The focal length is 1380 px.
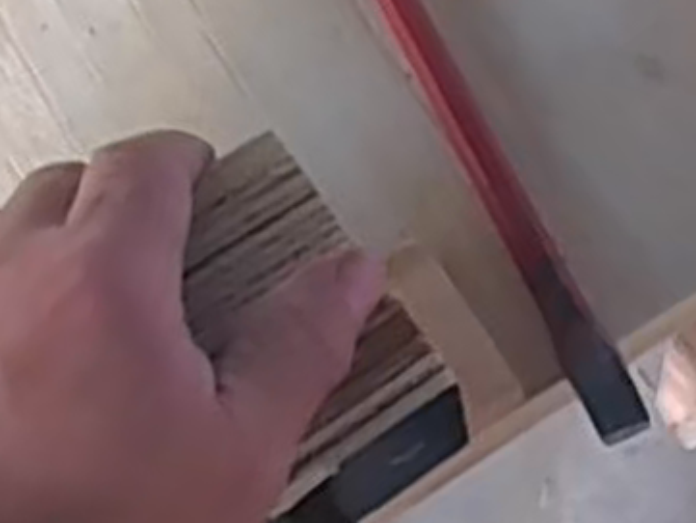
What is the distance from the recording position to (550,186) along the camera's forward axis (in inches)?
17.38

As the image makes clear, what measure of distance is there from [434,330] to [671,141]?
0.11 metres

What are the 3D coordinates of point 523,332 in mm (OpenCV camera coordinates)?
(54, 22, 426)

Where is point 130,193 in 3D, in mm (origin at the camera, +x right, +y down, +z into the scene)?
(-50, -16, 333)

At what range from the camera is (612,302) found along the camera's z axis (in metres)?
0.42

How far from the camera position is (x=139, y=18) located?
0.49 m

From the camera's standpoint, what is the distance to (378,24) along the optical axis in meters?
0.47

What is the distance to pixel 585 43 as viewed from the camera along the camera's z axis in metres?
0.46

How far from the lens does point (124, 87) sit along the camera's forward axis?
48.4 centimetres

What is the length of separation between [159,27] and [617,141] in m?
0.17

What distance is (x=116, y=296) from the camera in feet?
1.01

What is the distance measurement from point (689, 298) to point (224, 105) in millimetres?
169

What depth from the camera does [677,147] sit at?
44.2 cm

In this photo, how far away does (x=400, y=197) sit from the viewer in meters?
0.45

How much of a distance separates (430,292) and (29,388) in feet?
0.48

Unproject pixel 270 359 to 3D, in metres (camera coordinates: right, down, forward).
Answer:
(-0.017, 0.022, 0.321)

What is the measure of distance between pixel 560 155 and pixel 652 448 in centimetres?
62.5
